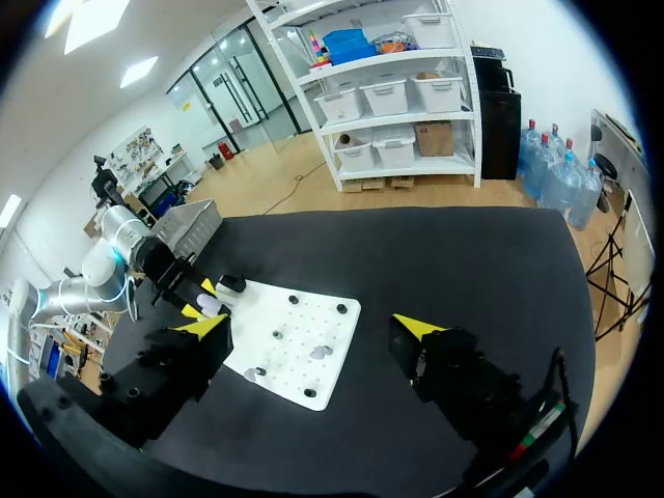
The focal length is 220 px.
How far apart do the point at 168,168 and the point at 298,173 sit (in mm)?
2880

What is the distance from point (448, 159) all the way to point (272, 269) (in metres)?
1.624

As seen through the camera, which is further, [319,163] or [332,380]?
[319,163]

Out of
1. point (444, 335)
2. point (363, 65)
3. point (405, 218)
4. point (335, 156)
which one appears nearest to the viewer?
point (444, 335)

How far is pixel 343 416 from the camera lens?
0.194 meters

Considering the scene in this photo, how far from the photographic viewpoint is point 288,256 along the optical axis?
0.410 metres

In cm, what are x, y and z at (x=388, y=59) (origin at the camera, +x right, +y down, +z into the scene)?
(40.8, -107.1, 90.2)

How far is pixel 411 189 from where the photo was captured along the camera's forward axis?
154.8 cm

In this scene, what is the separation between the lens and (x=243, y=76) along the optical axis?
2270 mm

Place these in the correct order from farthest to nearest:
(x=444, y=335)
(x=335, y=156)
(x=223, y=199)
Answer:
1. (x=223, y=199)
2. (x=335, y=156)
3. (x=444, y=335)

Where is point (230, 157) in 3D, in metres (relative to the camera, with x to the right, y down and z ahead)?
(-1.841, -1.785, 4.100)

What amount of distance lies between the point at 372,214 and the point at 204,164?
5104 millimetres

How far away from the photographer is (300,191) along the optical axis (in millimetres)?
2124

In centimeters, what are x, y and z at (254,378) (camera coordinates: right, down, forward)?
(-8.2, 17.4, 23.4)

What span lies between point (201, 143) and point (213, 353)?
528.2 cm

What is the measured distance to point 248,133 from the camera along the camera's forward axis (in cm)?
374.9

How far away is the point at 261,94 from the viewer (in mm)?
2993

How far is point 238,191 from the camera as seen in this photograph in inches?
108.54

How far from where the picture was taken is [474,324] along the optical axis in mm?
204

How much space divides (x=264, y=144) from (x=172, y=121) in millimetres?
2276

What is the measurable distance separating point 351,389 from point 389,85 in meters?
1.452

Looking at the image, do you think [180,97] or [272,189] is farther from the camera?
[180,97]

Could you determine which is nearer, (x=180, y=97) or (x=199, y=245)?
(x=199, y=245)
